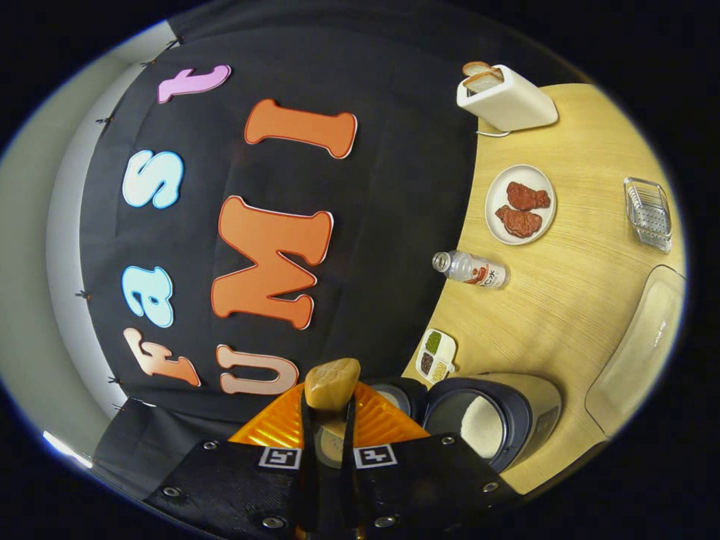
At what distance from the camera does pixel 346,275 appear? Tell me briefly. The camera sees pixel 346,275 at a depth of 66.0cm.
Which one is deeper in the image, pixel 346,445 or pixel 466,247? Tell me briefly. Of pixel 466,247 and pixel 346,445, the camera is farther from pixel 466,247.
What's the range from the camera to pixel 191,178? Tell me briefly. From where the picture was taken, pixel 191,178 is about 48.0cm away.
